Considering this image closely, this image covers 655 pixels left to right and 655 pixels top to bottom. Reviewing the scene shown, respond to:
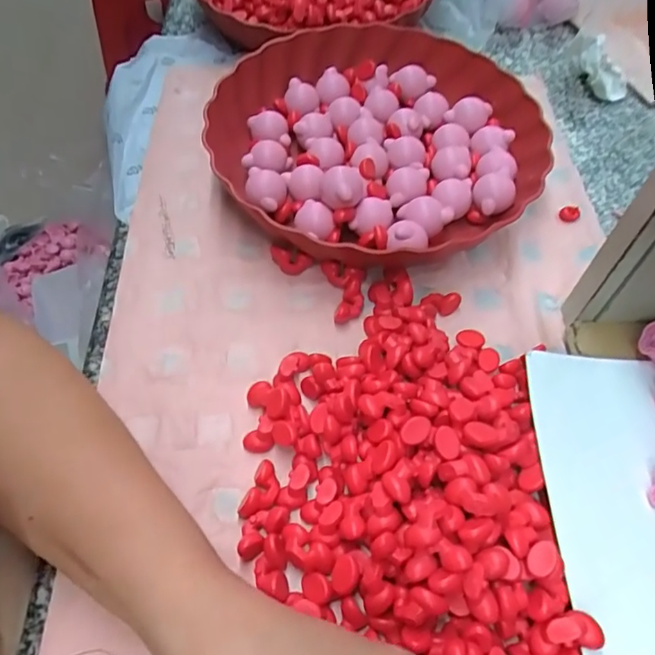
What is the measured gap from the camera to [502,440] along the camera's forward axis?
0.289 m

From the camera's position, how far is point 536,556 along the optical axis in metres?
0.257

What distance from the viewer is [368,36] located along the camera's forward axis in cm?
45.6

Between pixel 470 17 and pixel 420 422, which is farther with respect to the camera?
pixel 470 17

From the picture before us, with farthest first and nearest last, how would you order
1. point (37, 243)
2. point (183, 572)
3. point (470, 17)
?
1. point (37, 243)
2. point (470, 17)
3. point (183, 572)

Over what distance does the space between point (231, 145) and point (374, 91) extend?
127mm

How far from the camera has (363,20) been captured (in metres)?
0.458

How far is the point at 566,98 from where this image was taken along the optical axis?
19.28 inches

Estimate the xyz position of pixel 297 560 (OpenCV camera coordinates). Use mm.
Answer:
(-15, 114, 270)

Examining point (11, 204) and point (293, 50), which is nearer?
point (293, 50)

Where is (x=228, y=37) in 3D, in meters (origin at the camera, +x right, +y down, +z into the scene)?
(-0.090, -0.264, 0.499)

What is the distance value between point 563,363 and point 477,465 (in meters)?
0.086

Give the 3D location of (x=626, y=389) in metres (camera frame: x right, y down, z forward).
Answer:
(0.171, 0.035, 0.313)

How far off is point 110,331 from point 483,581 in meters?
0.260

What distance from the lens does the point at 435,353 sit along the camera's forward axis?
0.327 metres

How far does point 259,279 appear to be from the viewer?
0.377 m

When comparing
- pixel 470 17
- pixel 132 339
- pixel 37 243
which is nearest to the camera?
pixel 132 339

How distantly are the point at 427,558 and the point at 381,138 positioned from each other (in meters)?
0.305

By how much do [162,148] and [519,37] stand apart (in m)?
0.367

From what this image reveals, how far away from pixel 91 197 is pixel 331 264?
36.46 inches

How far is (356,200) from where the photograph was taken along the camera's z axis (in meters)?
0.369

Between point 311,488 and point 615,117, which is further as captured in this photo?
point 615,117

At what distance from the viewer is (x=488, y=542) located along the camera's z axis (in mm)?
263
